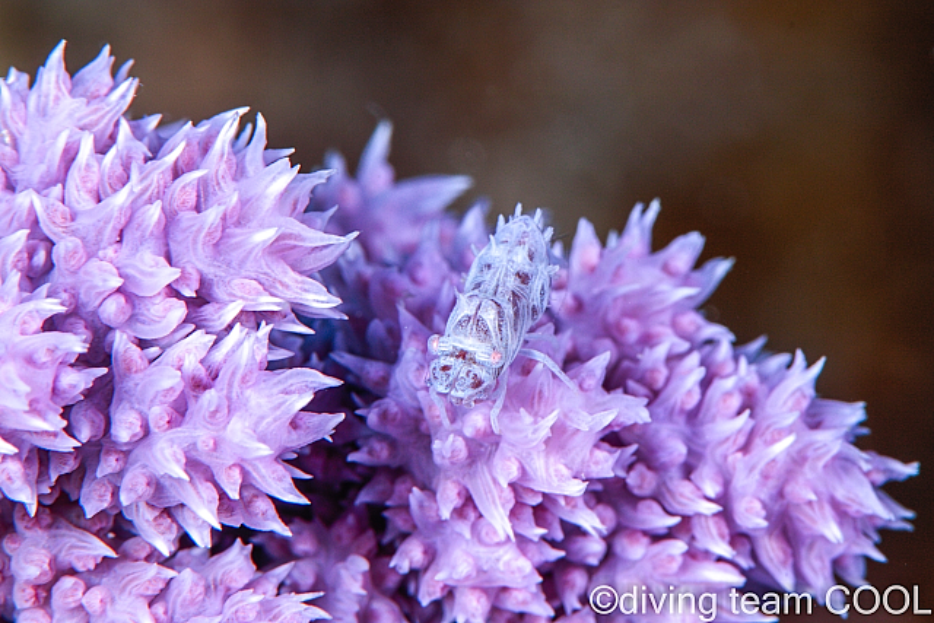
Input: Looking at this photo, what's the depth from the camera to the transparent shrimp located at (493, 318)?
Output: About 1.7 inches
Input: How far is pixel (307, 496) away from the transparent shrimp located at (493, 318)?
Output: About 0.6 inches
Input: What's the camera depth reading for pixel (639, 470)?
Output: About 1.9 inches
